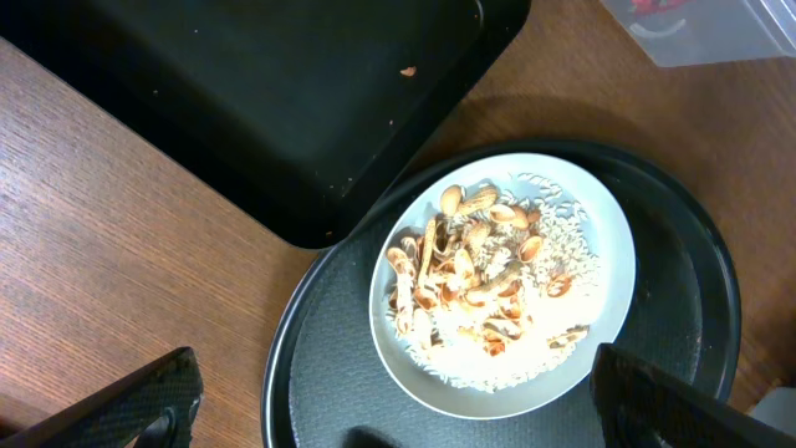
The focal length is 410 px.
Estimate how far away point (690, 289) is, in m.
0.318
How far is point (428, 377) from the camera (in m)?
0.286
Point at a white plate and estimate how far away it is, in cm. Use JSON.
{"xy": [513, 172], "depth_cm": 25.9}
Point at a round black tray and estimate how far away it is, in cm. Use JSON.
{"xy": [336, 403], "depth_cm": 28.2}
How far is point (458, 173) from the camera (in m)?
0.245
